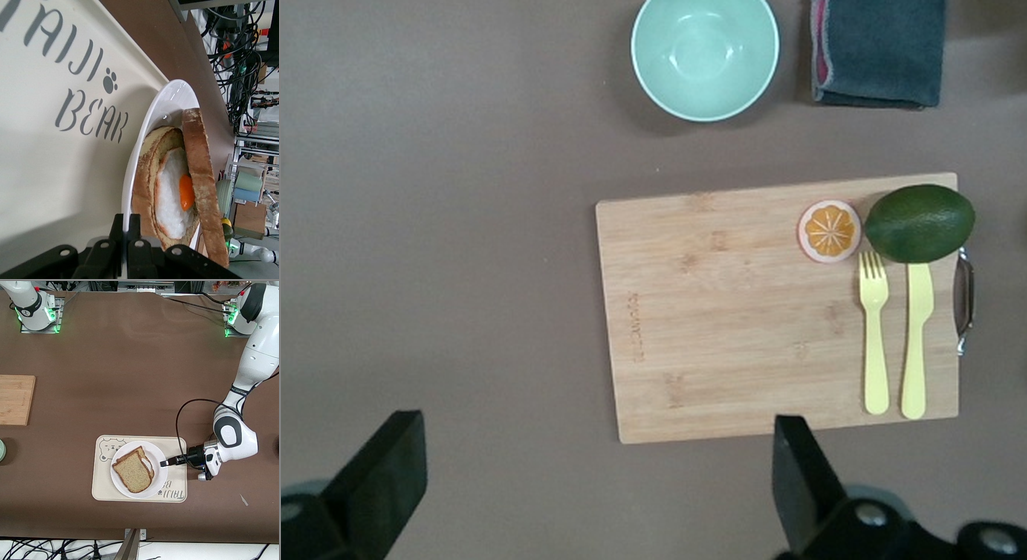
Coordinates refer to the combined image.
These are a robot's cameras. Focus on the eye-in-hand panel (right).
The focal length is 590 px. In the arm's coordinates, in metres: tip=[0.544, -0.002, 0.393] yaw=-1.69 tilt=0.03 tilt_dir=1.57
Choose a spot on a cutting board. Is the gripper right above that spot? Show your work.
Cutting board: pixel (741, 328)
Going straight down, the gripper lands at: (640, 228)
Gap right in the picture ≈ 0.095 m
Gap up in the picture ≈ -0.095 m
Picture right, in the arm's axes = (cos(yaw), sin(yaw)) = (cos(-1.69), sin(-1.69)) = (-0.119, -0.993)
Picture up, in the arm's axes = (-sin(yaw), cos(yaw)) = (0.993, -0.119)
Move = gap right × picture right + gap up × picture up = 0.095 × (-0.119, -0.993) + (-0.095) × (0.993, -0.119) = (-0.106, -0.083) m
New position = tip + move = (0.544, -0.002) + (-0.106, -0.083) = (0.438, -0.085) m
Length of the move = √((-0.106)² + (-0.083)²) = 0.135 m
Lined up (within 0.02 m)? 0.135 ≥ 0.02, so no
